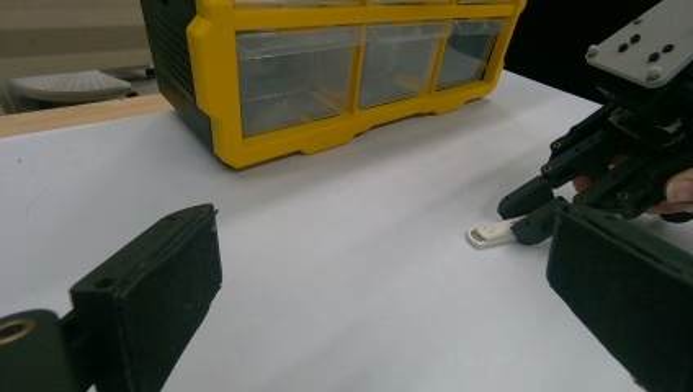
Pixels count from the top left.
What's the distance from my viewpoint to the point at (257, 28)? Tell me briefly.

Relative to the camera, the point at (257, 28) sits at a depth of 23 centimetres.

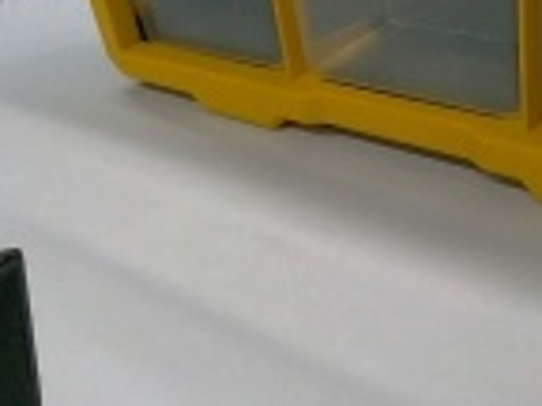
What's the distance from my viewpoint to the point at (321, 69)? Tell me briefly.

Relative to the camera, the point at (321, 69) sits at a depth of 36 centimetres.

